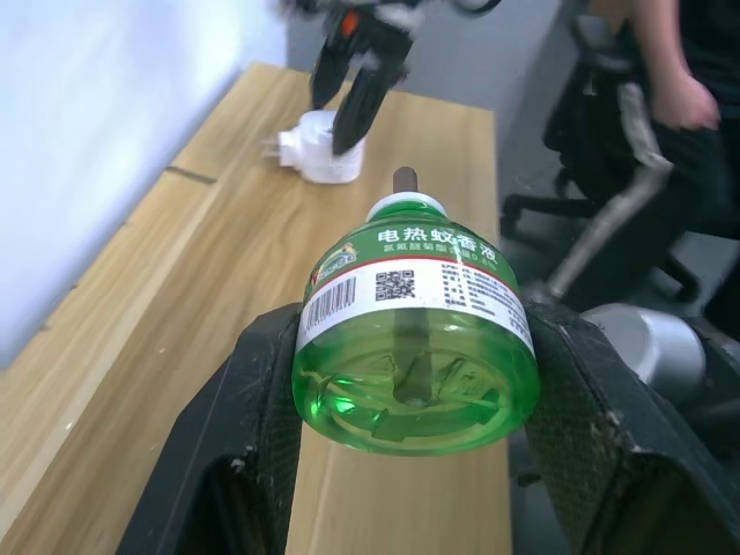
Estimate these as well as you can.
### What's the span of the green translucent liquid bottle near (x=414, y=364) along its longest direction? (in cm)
5.5

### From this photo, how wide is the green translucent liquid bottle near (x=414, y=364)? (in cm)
3.8

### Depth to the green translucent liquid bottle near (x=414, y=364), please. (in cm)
7.1

